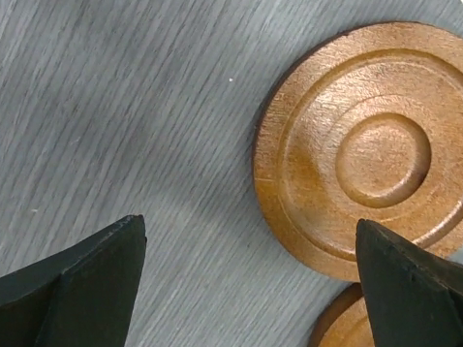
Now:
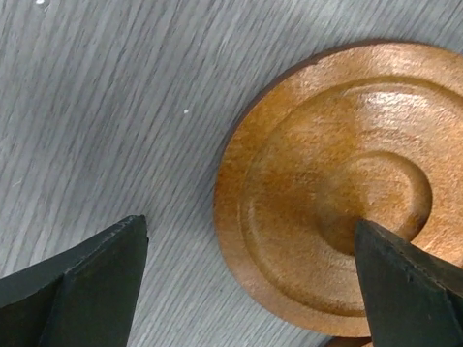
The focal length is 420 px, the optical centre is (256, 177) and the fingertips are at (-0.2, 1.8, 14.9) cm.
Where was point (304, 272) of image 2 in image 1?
[324, 221]
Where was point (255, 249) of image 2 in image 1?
[285, 197]
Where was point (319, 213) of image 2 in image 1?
[338, 168]
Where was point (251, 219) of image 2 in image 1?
[284, 169]
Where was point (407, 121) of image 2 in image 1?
[413, 88]
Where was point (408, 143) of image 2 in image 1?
[412, 107]
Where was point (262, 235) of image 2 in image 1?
[291, 184]
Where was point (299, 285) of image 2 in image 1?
[320, 232]
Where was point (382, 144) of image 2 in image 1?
[392, 108]
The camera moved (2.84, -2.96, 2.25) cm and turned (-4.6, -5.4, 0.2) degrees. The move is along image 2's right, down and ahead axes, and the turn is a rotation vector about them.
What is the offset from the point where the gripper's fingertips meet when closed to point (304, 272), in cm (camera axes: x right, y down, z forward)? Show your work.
In image 1: (324, 221)
Lens distortion: small
Corrected for the turn = (324, 221) rotated by (4.6, 5.4, -0.2) degrees = (365, 187)
Parallax in y = 187 - 272 = -85 px
Pixels from centre = 187 - 177 = 10 px
Depth = (focal length · move down - pixels from centre · move ahead) / parallax = (420 · (-2.96) - 10 · 2.25) / (-85) = (-1243.2 - 22.5) / (-85) = -1265.7 / (-85) = 14.9 cm
Right of the camera = (x - centre x) · depth / focal length = (304 - 256) · 14.9 / 420 = 1.7 cm
Down from the camera = (y - centre y) · depth / focal length = (272 - 177) · 14.9 / 420 = 3.4 cm
Offset = (right, down, depth) - fingertips = (1.7, 3.4, 14.9) - (-0.2, 1.8, 14.9) = (1.9, 1.6, 0.0) cm
Between the fingers? yes
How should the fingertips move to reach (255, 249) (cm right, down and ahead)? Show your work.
In image 1: (285, 197)
Lens distortion: small
Corrected for the turn = (285, 197) rotated by (4.6, 5.4, -0.2) degrees = (325, 163)
Parallax in y = 163 - 249 = -86 px
Pixels from centre = 163 - 177 = -14 px
Depth = (focal length · move down - pixels from centre · move ahead) / parallax = (420 · (-2.96) - (-14) · 2.25) / (-86) = (-1243.2 - (-31.5)) / (-86) = -1211.7 / (-86) = 14.1 cm
Right of the camera = (x - centre x) · depth / focal length = (255 - 256) · 14.1 / 420 = 0.0 cm
Down from the camera = (y - centre y) · depth / focal length = (249 - 177) · 14.1 / 420 = 2.4 cm
Offset = (right, down, depth) - fingertips = (0.0, 2.4, 14.1) - (-0.2, 1.8, 14.9) = (0.2, 0.6, -0.8) cm
Between the fingers? yes
